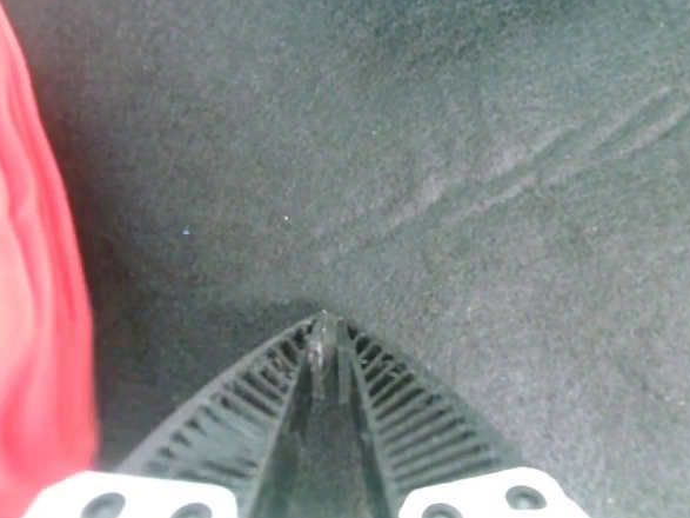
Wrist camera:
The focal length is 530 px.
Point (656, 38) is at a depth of 13.3 centimeters.
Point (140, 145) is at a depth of 15.3 centimeters.
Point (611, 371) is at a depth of 12.9 centimeters.
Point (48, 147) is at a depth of 15.2 centimeters.
